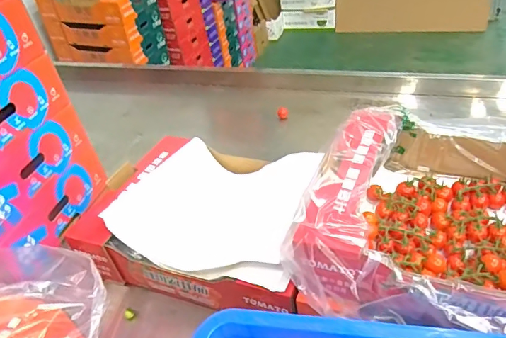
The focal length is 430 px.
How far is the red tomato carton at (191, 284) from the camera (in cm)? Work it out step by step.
Opposite edges: (64, 233), (297, 297)
Real span ≈ 42.5 cm
Span in the image = √((297 - 64)² + (297 - 233)²) = 242 px
Distance from the camera = focal length × real span / span in the image = 430 × 42.5 / 242 = 75.5 cm
